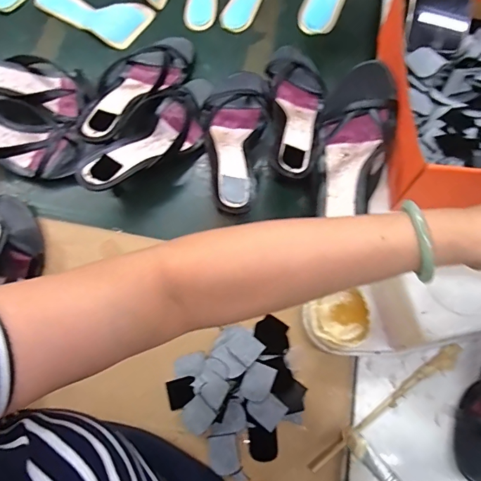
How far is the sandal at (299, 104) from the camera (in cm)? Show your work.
Opposite edges: (291, 45), (300, 178)
Actual size ≈ 18.6 cm
Size in the image = √((300 − 291)² + (178 − 45)²) = 133 px
Focal length ≈ 410 px
Depth = focal length × actual size / size in the image = 410 × 18.6 / 133 = 57.3 cm
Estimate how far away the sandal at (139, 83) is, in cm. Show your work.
Opposite edges: (78, 130), (193, 45)
Actual size ≈ 20.6 cm
Size in the image = √((193 − 78)² + (130 − 45)²) = 143 px
Depth = focal length × actual size / size in the image = 410 × 20.6 / 143 = 59.1 cm
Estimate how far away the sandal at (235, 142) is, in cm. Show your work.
Opposite edges: (235, 73), (235, 214)
Actual size ≈ 19.1 cm
Size in the image = 214 − 73 = 141 px
Depth = focal length × actual size / size in the image = 410 × 19.1 / 141 = 55.5 cm
